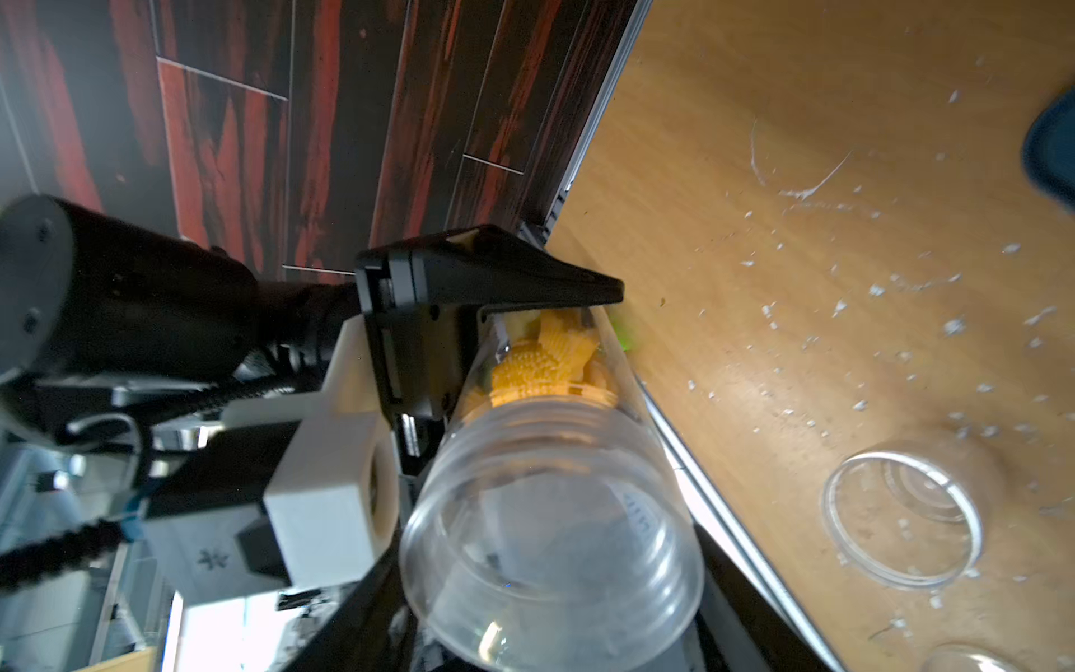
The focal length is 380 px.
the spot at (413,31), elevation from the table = 251 millimeters
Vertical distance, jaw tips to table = 326 millimeters
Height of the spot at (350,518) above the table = 369 millimeters
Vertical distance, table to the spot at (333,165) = 322 millimeters
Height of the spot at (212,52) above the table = 446 millimeters
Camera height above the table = 383 millimeters
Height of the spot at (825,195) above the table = 0 millimeters
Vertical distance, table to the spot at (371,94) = 288 millimeters
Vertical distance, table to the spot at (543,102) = 48 millimeters
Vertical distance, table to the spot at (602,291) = 283 millimeters
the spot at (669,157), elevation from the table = 0 millimeters
